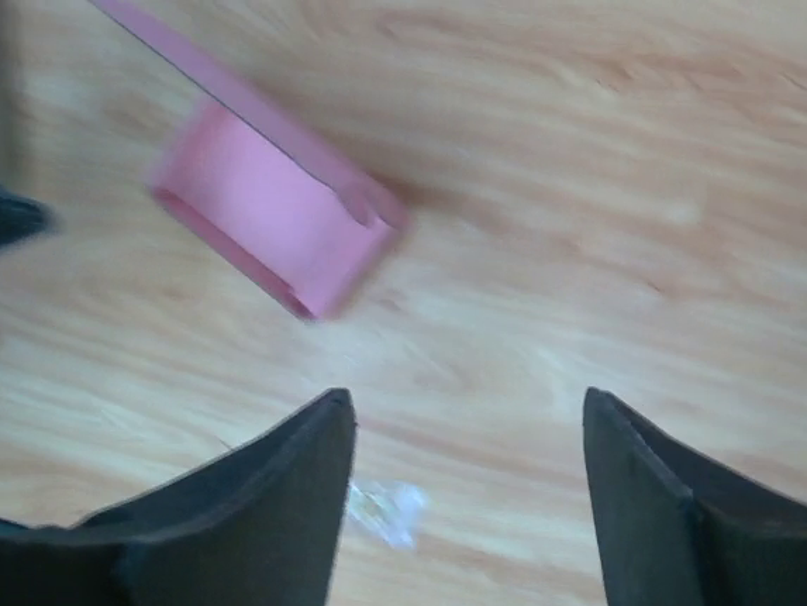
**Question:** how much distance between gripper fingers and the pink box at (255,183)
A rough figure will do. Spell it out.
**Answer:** two hundred sixty-six millimetres

